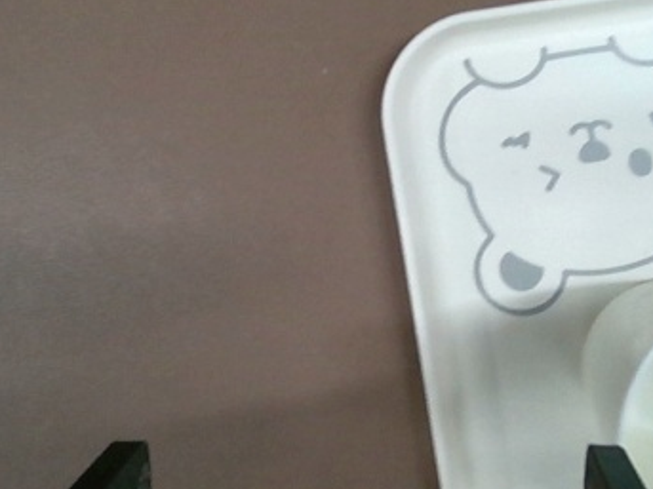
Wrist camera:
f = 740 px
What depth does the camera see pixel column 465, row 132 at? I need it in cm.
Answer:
Pixel column 465, row 132 sits about 24.8 cm away.
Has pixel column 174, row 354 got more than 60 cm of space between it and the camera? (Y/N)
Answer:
N
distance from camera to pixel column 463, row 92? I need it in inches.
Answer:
Its depth is about 9.7 in.
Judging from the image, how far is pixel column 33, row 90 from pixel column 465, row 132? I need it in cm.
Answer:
Roughly 15.2 cm in a straight line.
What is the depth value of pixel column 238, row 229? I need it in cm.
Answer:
The depth is 26.4 cm.
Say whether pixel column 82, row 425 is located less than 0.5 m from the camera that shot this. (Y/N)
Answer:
Y
